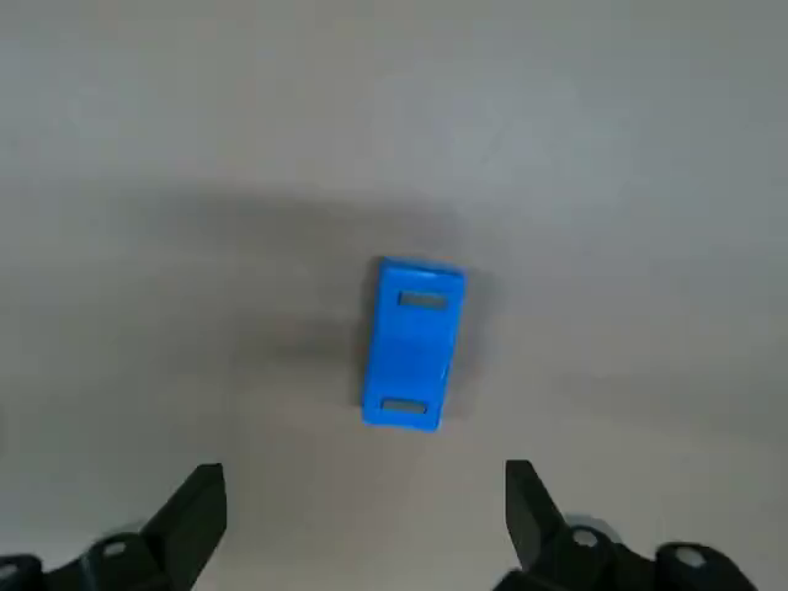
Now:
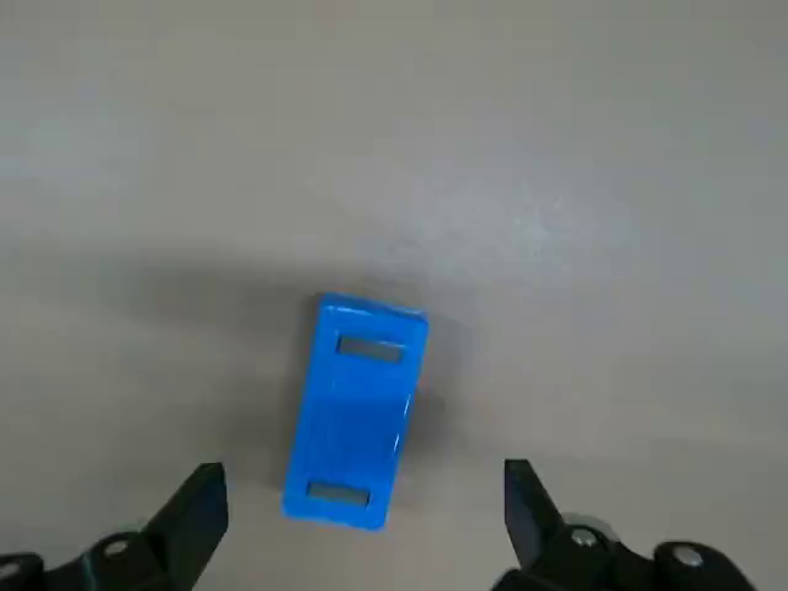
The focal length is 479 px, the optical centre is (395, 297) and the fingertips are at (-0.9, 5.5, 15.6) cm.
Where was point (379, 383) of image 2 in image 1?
[429, 327]
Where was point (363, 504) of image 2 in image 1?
[422, 413]
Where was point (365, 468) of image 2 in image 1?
[422, 388]
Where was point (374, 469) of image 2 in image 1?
[429, 389]
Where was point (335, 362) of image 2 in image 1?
[397, 312]
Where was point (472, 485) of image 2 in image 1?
[507, 397]
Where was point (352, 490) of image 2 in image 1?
[414, 403]
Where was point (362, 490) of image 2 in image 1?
[421, 403]
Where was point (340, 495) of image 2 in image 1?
[405, 407]
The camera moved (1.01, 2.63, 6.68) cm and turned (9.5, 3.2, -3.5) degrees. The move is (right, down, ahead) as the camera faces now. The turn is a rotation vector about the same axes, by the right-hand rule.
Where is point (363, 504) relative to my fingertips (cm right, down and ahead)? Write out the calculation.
Same point in image 1: (422, 413)
Lens distortion: small
Without the rotation = (422, 413) rotated by (-9.5, -3.2, 3.5) degrees = (386, 502)
Disparity in x = 386 - 363 = 23 px
Pixels from centre = 386 - 395 = -9 px
Depth = (focal length * move right - pixels from centre * move ahead) / disparity = (479 * 1.01 - (-9) * 6.68) / 23 = (483.79 - (-60.12)) / 23 = 543.91 / 23 = 23.6 cm
Right of the camera = (x - centre x) * depth / focal length = (363 - 395) * 23.6 / 479 = -1.6 cm
Down from the camera = (y - centre y) * depth / focal length = (504 - 297) * 23.6 / 479 = 10.2 cm
Offset = (right, down, depth) - fingertips = (-1.6, 10.2, 23.6) - (-0.9, 5.5, 15.6) = (-0.7, 4.7, 8.0) cm
Would the fingertips close on that exact spot? no
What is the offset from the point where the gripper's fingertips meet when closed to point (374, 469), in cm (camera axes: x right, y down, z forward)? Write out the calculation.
Same point in image 1: (429, 389)
Lens distortion: small
Without the rotation = (429, 389) rotated by (-9.5, -3.2, 3.5) degrees = (395, 476)
Disparity in x = 395 - 374 = 21 px
Pixels from centre = 395 - 395 = 0 px
Depth = (focal length * move right - pixels from centre * move ahead) / disparity = (479 * 1.01 - 0 * 6.68) / 21 = (483.79 - 0) / 21 = 483.79 / 21 = 23.0 cm
Right of the camera = (x - centre x) * depth / focal length = (374 - 395) * 23.0 / 479 = -1.0 cm
Down from the camera = (y - centre y) * depth / focal length = (469 - 297) * 23.0 / 479 = 8.3 cm
Offset = (right, down, depth) - fingertips = (-1.0, 8.3, 23.0) - (-0.9, 5.5, 15.6) = (-0.1, 2.8, 7.4) cm
Would the fingertips close on that exact spot? no
